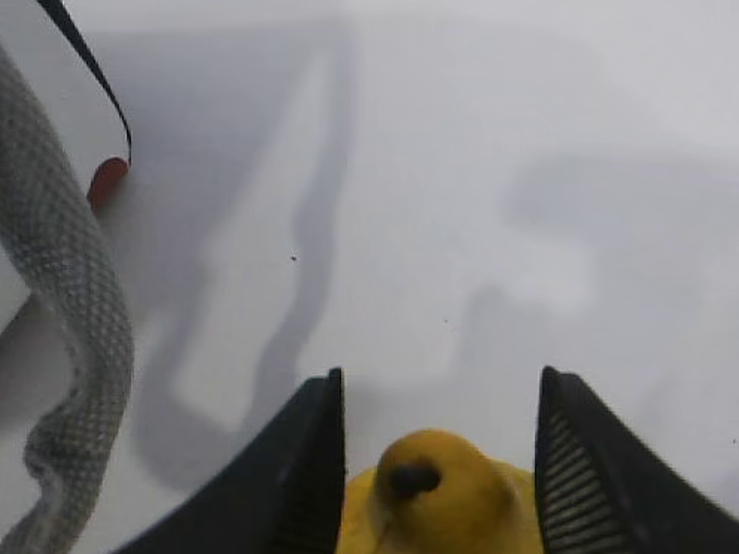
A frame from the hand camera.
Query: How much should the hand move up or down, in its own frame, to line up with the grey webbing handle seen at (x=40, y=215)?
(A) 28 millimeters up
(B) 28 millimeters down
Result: (A) 28 millimeters up
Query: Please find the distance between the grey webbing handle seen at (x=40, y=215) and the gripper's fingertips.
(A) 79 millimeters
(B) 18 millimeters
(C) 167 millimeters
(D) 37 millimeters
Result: (A) 79 millimeters
